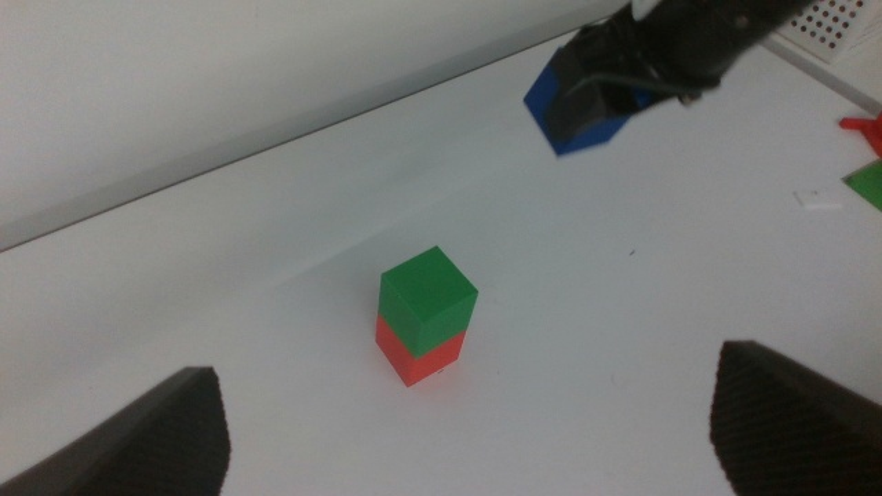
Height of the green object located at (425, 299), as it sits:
9.5 centimeters
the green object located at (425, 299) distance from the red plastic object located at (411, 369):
6.8 centimeters
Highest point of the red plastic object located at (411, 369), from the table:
3.7 centimeters
